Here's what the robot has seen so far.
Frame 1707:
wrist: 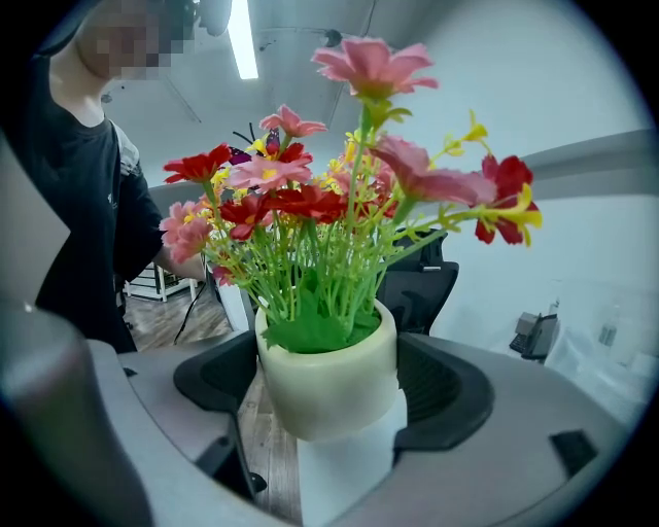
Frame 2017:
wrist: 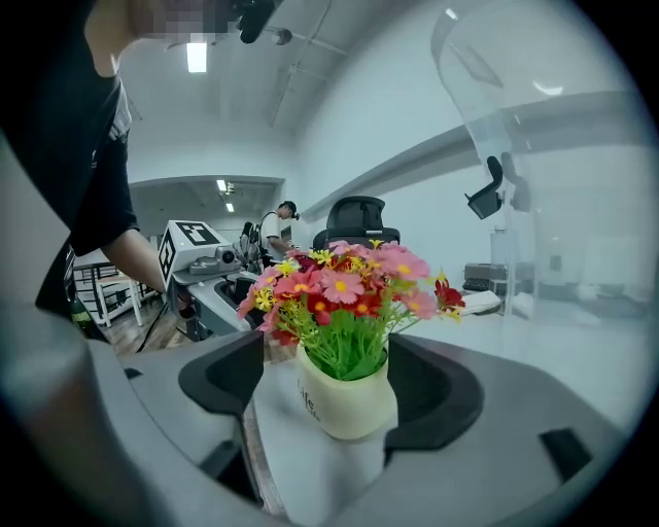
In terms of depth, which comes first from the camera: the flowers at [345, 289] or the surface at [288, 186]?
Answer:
The flowers at [345, 289].
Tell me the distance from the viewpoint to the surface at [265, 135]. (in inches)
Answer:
83.1 in.
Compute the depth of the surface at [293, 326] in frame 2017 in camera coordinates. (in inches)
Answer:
4.5 in.
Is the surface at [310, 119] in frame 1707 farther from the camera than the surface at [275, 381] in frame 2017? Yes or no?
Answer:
Yes.
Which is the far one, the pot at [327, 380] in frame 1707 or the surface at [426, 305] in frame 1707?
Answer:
The surface at [426, 305] in frame 1707.
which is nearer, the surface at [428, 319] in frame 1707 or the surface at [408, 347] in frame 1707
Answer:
The surface at [408, 347] in frame 1707.
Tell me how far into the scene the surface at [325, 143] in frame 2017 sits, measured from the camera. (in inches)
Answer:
58.9 in.
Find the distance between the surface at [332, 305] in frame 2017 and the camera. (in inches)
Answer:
4.0 in.
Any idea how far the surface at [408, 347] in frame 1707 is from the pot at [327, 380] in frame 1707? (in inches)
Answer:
1.8 in.
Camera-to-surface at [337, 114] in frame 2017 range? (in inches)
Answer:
48.9 in.
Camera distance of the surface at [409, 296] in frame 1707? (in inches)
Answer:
26.5 in.
